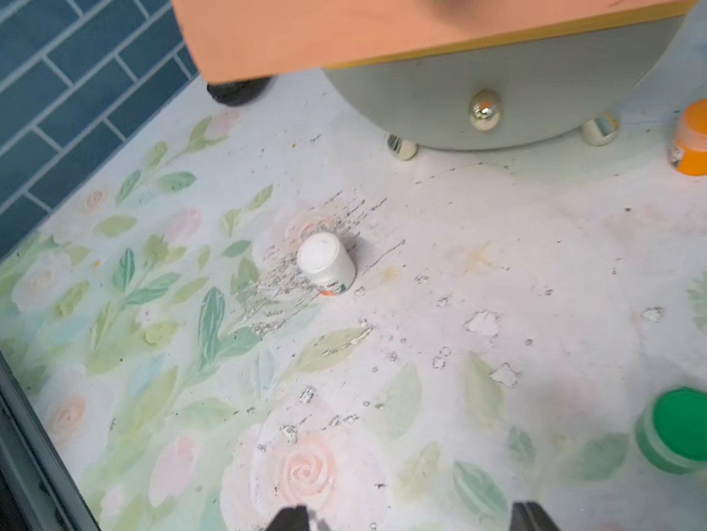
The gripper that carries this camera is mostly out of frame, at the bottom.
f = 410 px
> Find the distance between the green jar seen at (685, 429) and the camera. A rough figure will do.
19 cm
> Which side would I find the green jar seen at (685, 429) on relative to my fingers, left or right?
right
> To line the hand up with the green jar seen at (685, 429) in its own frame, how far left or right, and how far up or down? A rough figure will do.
right: 13 cm and down: 5 cm
